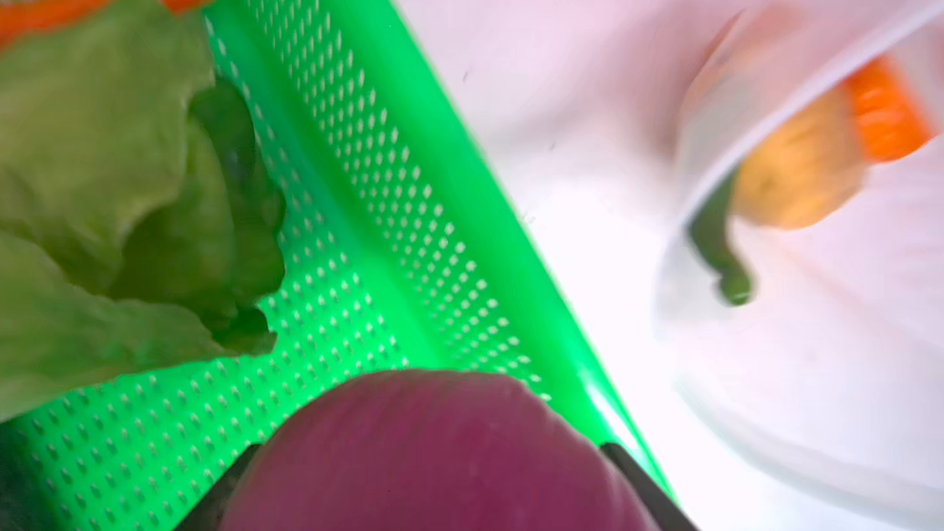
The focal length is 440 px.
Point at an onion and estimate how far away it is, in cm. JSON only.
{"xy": [425, 500], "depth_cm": 5.9}
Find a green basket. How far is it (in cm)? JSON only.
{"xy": [416, 283], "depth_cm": 19.5}
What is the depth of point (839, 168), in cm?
19.4
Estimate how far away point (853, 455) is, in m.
0.270
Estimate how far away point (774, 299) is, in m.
0.270
